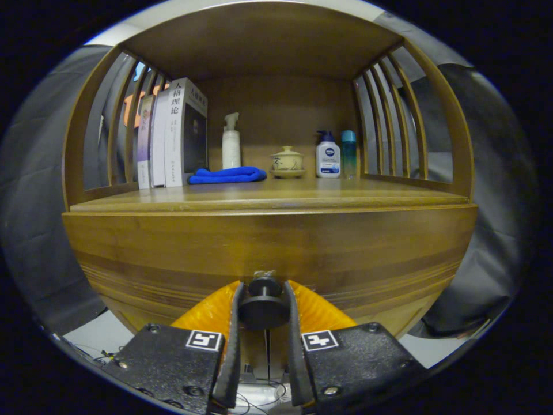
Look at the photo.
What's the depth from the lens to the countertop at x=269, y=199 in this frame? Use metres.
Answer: 0.131 metres
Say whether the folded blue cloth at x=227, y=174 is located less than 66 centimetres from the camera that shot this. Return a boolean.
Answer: true
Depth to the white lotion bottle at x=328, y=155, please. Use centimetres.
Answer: 43.3 centimetres
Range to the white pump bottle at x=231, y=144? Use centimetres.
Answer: 40.8 centimetres
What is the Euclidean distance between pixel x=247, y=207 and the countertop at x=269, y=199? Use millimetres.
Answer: 17 millimetres
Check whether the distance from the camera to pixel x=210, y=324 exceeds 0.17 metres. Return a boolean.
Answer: false
